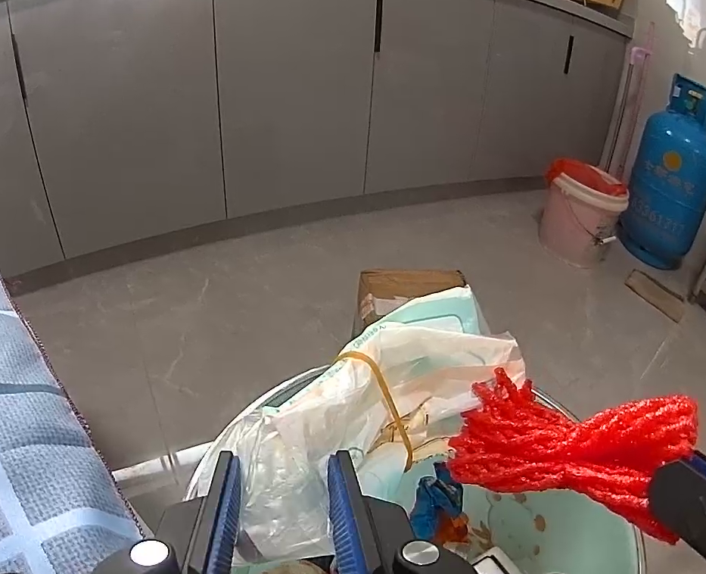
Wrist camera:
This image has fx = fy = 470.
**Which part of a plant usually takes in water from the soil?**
The roots

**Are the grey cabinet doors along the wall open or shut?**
They are shut.

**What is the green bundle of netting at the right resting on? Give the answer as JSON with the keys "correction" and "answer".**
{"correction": "The bundle of netting is red, not green.", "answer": "It doesn't seem to be resting on anything; it is held up by a dark gripper at the right edge."}

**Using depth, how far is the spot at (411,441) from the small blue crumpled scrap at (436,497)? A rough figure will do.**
I get 0.15 m.

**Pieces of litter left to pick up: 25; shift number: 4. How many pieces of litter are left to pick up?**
25 pieces

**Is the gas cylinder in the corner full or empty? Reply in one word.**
Unknown

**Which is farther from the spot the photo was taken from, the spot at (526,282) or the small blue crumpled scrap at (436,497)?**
I think the spot at (526,282).

